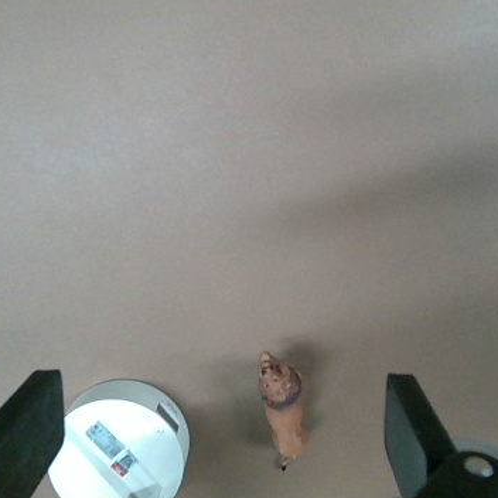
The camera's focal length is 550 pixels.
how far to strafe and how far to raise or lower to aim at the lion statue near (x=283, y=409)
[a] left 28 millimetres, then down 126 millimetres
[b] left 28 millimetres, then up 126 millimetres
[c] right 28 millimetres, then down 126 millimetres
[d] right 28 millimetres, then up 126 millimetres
[c] right 28 millimetres, then down 126 millimetres
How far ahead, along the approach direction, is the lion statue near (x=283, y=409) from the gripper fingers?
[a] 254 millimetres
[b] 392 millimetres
[a] 254 millimetres
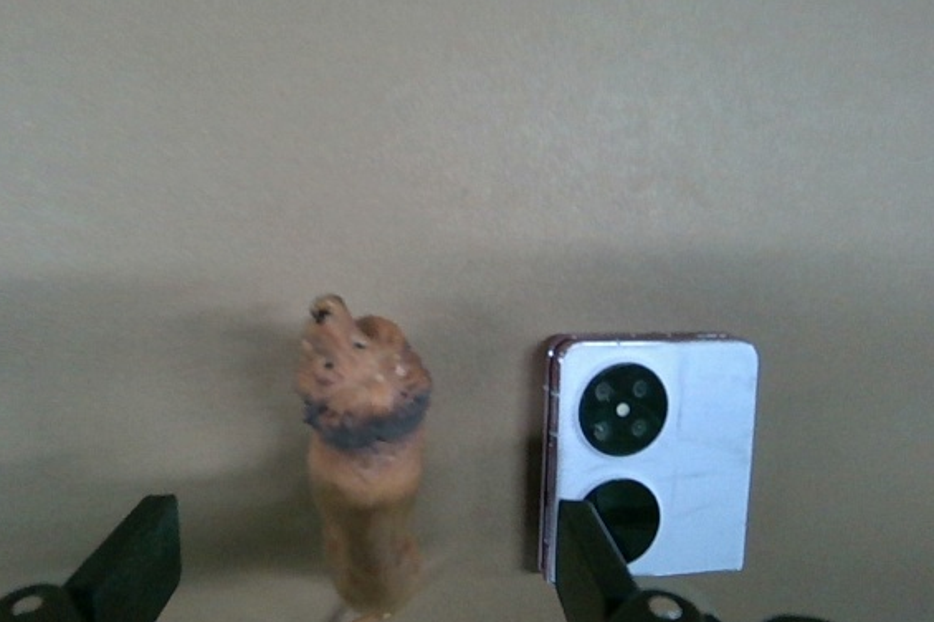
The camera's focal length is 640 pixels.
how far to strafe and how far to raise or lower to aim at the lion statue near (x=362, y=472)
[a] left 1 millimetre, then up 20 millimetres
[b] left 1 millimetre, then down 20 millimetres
[a] left 1 millimetre, then up 20 millimetres
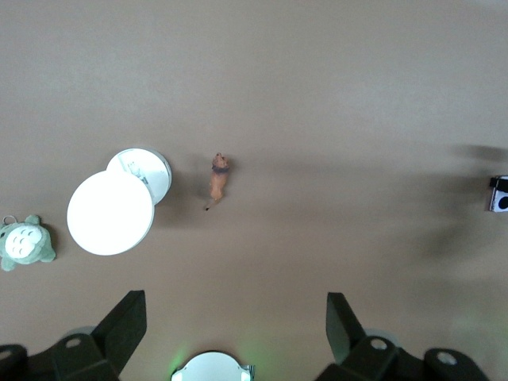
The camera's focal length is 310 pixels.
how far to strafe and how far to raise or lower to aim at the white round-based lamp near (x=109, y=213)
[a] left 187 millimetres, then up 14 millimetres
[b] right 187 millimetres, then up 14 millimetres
[a] left 187 millimetres, then up 14 millimetres
